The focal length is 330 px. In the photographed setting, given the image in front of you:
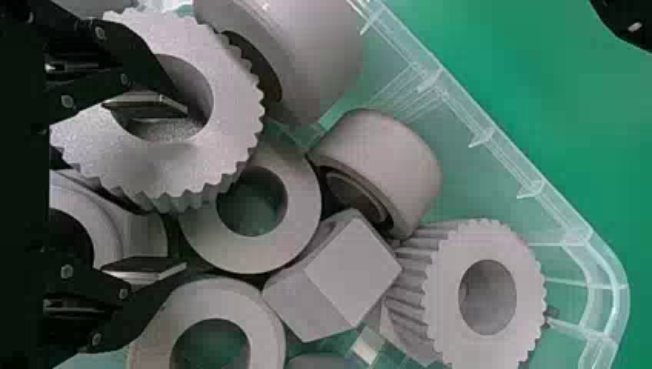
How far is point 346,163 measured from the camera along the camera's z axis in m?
0.215

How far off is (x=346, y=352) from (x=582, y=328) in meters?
0.178

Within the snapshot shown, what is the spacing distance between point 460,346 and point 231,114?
0.198 metres

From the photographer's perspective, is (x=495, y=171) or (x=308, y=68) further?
(x=495, y=171)

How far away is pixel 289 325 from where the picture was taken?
0.745ft

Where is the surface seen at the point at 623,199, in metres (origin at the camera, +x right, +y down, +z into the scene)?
(0.394, 0.015, 0.437)

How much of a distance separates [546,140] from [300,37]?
0.384 meters

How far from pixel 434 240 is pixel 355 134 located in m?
0.088

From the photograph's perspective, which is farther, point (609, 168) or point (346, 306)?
point (609, 168)

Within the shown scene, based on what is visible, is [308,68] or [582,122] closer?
[308,68]

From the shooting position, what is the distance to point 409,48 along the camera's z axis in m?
0.187

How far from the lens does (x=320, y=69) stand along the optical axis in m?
0.177

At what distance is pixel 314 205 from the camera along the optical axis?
0.800 ft

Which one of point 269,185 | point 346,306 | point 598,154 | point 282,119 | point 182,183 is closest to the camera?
point 182,183

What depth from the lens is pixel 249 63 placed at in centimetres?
18.3

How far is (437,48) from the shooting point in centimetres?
39.5

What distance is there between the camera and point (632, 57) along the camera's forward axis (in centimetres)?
48.8

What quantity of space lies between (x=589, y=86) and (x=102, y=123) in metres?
0.565

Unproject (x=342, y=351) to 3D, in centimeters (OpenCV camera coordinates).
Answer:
(1.3, 14.5, 29.2)

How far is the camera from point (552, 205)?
0.682ft

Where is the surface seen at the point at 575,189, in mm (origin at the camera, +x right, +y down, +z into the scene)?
(315, 3, 417)

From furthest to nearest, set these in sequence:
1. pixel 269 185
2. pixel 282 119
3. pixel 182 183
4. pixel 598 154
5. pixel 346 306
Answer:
pixel 598 154
pixel 269 185
pixel 282 119
pixel 346 306
pixel 182 183
